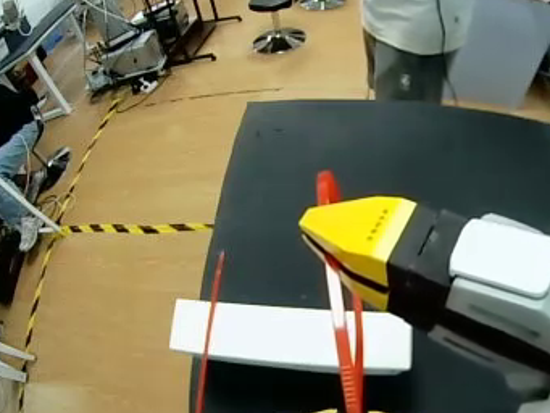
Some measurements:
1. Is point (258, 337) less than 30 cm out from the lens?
no
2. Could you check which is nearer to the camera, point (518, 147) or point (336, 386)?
point (336, 386)
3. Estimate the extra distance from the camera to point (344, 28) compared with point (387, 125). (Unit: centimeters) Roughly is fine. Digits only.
163
